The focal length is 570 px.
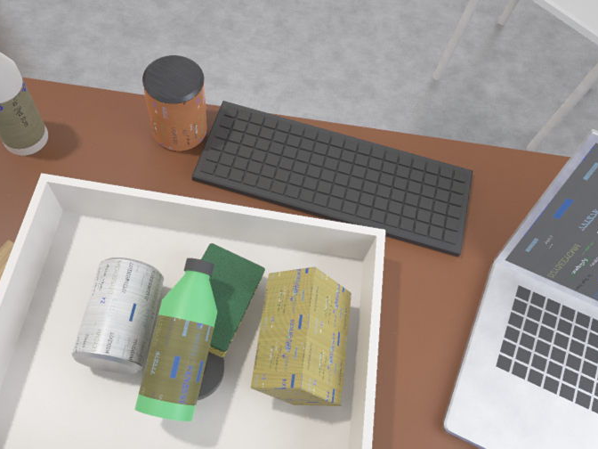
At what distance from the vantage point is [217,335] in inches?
23.99

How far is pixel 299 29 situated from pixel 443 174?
1.319 metres

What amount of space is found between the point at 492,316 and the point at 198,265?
36.2cm

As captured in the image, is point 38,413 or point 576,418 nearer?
point 38,413

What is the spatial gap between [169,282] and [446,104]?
4.657 ft

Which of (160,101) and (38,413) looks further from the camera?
(160,101)

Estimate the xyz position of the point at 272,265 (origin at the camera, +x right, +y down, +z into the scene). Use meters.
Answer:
(-0.033, 0.051, 0.700)

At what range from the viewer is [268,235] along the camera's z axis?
0.690 metres

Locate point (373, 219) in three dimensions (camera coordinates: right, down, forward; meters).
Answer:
(0.095, -0.006, 0.729)

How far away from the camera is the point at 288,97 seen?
1803 millimetres

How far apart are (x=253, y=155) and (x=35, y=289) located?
315 millimetres

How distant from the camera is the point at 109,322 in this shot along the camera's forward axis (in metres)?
0.573

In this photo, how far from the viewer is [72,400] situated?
605 millimetres

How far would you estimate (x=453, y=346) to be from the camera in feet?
2.248

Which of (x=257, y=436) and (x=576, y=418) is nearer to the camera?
(x=257, y=436)

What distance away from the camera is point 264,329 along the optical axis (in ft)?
1.968

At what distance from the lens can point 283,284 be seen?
61.3 cm

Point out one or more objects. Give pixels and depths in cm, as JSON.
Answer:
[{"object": "laptop", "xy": [578, 314], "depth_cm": 70.9}, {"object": "bottle", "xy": [180, 346], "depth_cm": 54.6}, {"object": "can", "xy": [175, 102], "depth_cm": 66.5}]
